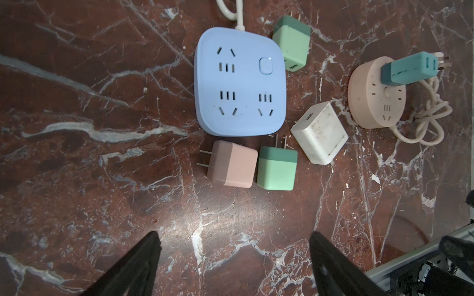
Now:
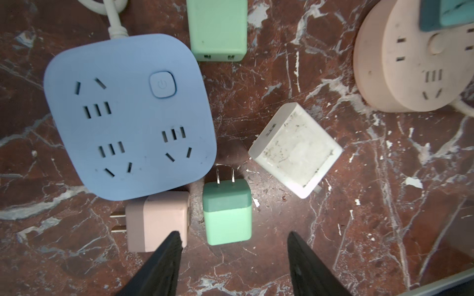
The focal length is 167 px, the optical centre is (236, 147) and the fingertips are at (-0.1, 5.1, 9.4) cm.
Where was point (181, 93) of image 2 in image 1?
[274, 74]
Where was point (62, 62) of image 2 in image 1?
[216, 32]
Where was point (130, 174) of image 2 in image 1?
[234, 116]
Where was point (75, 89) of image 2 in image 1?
[217, 50]
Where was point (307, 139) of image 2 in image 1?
[333, 124]
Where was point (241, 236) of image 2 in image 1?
[288, 186]
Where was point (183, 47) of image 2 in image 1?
[279, 49]
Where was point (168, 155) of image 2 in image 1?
[259, 110]
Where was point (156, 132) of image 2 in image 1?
[256, 93]
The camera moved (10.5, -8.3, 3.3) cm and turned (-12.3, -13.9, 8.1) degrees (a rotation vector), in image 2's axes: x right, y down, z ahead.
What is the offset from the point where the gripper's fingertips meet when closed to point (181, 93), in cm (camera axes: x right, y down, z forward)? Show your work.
In image 1: (274, 74)
Lens distortion: small
Corrected for the turn = (274, 74) rotated by (12.3, 13.9, -8.1) degrees = (313, 7)
Parallax in x = 313 - 181 = 132 px
Pixels from centre = 313 - 236 = 77 px
Depth = (focal length · move right - pixels from centre · move ahead) / parallax = (167 · 10.5 - 77 · 3.3) / 132 = (1753.5 - 254.1) / 132 = 1499.4 / 132 = 11.4 cm
Right of the camera ≈ -3.7 cm
Down from the camera ≈ -3.4 cm
Offset = (right, down, depth) - fingertips = (-3.7, -3.4, 11.4) - (-0.1, 5.1, 9.4) = (-3.6, -8.5, 2.0) cm
Would the fingertips close on that exact spot? no
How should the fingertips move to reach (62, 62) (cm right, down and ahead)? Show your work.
In image 1: (216, 32)
Lens distortion: small
Corrected for the turn = (216, 32) rotated by (12.3, 13.9, -8.1) degrees = (235, -27)
Parallax in x = 235 - 62 = 173 px
Pixels from centre = 235 - 236 = -1 px
Depth = (focal length · move right - pixels from centre · move ahead) / parallax = (167 · 10.5 - (-1) · 3.3) / 173 = (1753.5 - (-3.3)) / 173 = 1756.8 / 173 = 10.2 cm
Right of the camera ≈ -10.6 cm
Down from the camera ≈ -4.9 cm
Offset = (right, down, depth) - fingertips = (-10.6, -4.9, 10.2) - (-0.1, 5.1, 9.4) = (-10.5, -10.0, 0.8) cm
Would the fingertips close on that exact spot? no
